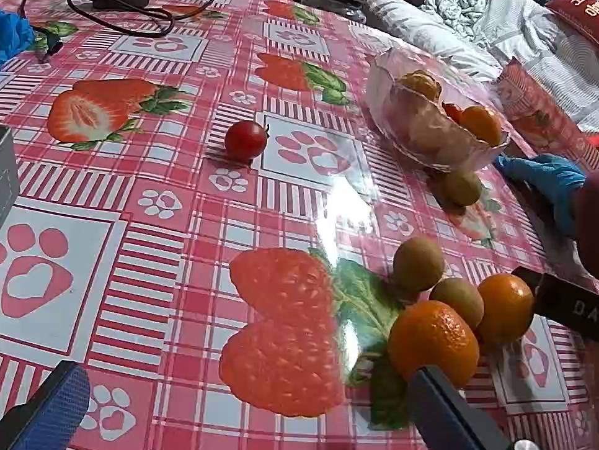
Which direction, left or right from the camera's perspective, does the blue glove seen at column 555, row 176 travel if someone pushes it directly toward the tomato seen at column 245, row 139?
left

Suppose something hits the tomato seen at column 245, row 139 on the side next to the blue glove. Does the tomato seen at column 245, row 139 move right or left in the image?
left

